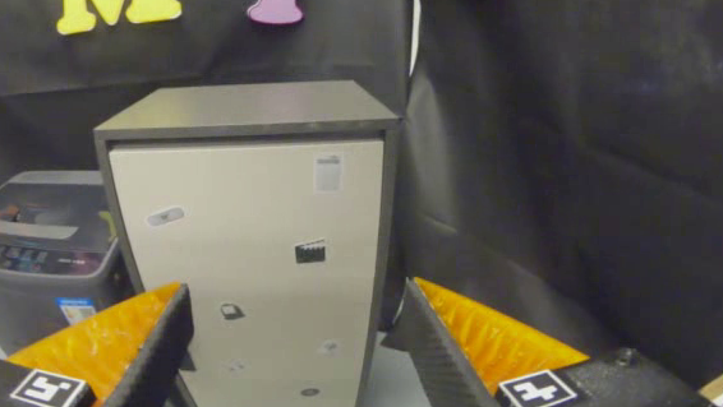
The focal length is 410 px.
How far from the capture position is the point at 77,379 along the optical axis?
0.069 m

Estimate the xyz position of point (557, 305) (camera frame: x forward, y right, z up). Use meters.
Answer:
(0.649, 0.347, -0.221)

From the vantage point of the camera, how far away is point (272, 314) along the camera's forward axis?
422mm

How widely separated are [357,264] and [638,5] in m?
0.474

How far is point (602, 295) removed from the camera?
549mm

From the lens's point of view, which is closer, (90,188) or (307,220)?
(307,220)

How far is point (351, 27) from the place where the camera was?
869mm

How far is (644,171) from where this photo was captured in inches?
17.25

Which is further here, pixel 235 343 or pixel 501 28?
pixel 501 28

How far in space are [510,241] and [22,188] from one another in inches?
39.35

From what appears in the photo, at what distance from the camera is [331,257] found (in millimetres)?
404

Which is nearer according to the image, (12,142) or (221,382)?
(221,382)

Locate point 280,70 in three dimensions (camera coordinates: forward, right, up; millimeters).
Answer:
(895, -186, 351)

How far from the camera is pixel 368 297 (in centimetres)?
43.9

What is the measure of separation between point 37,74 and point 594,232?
1.215 m

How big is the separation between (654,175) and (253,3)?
87.8 cm

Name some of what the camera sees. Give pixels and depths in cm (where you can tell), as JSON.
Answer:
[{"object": "tall cabinet", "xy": [256, 253], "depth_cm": 38.6}, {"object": "grey washer", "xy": [31, 264]}]

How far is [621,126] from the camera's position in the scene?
454 millimetres
